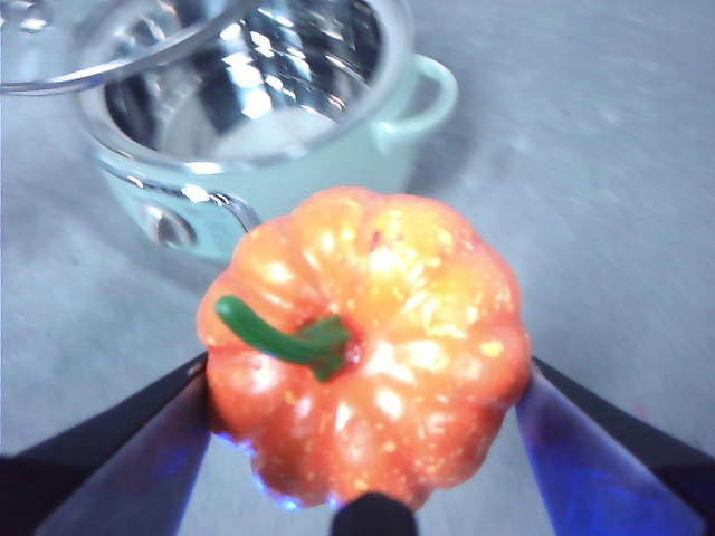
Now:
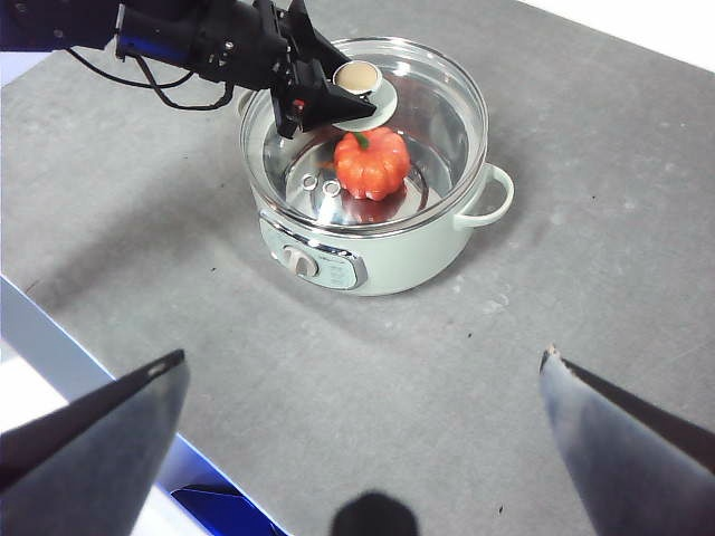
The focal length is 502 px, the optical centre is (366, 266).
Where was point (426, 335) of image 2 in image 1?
hidden
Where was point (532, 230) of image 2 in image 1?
[492, 161]
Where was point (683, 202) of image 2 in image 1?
[676, 105]
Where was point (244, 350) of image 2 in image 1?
[116, 365]
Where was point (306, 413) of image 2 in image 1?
hidden
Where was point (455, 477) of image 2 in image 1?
hidden
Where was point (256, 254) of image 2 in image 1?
[132, 235]
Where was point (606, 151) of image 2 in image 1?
[571, 58]
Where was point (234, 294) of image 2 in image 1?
[102, 291]
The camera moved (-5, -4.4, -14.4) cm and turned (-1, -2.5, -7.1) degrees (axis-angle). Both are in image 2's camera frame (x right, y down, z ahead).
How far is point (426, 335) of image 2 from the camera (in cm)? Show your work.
Match in image 1: hidden, so can't triangulate
Depth by eye ≈ 53.2 cm
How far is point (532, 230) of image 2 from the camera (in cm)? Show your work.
Match in image 1: (492, 161)
Lens distortion: small
Without the rotation = (492, 161) rotated by (1, 2.5, 7.1) degrees = (529, 169)
Disparity in y = 169 − 230 = -61 px
Pixels from centre = 169 − 266 = -97 px
Depth = (focal length × move down − pixels from centre × move ahead) / disparity = (502 × (-4.4) − (-97) × (-14.4)) / (-61) = (-2208.8 − 1396.8) / (-61) = -3605.6 / (-61) = 59.1 cm
